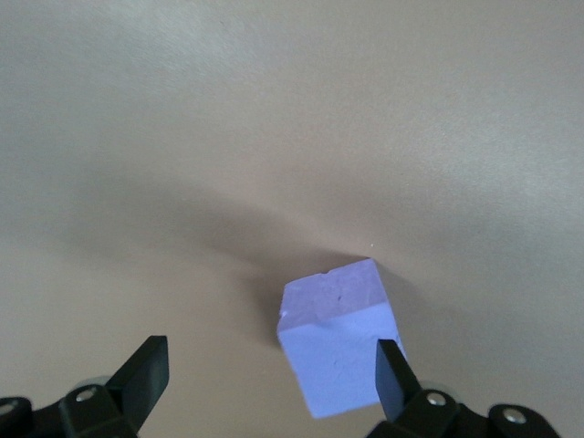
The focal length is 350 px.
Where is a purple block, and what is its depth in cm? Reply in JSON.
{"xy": [335, 312], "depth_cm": 18.2}
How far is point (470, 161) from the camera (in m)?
0.208
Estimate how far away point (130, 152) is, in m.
0.217
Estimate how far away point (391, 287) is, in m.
0.232
